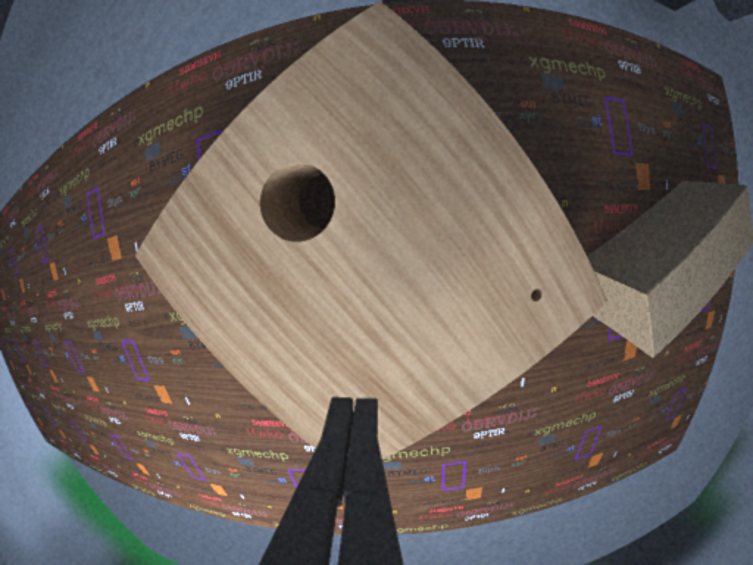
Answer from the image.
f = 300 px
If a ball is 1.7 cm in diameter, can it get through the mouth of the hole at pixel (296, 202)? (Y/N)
Y
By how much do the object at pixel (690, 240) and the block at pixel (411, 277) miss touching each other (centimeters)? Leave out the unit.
1.8
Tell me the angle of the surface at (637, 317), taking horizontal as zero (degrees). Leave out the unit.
90
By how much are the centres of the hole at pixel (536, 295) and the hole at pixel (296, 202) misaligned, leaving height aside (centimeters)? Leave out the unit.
11.9
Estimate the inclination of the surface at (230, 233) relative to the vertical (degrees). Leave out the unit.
90
